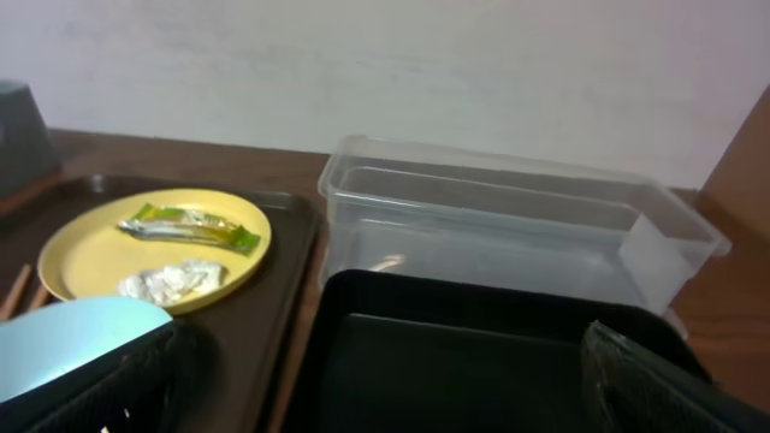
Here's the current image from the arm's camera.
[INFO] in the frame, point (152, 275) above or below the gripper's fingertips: above
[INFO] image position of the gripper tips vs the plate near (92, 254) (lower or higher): lower
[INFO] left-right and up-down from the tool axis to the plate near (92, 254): left: 0.259m and down: 0.104m
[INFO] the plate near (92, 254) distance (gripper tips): 0.359m
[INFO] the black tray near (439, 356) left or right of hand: right
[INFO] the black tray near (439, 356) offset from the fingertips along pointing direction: 0.155m
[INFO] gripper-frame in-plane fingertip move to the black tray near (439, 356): right: 0.044m and down: 0.151m
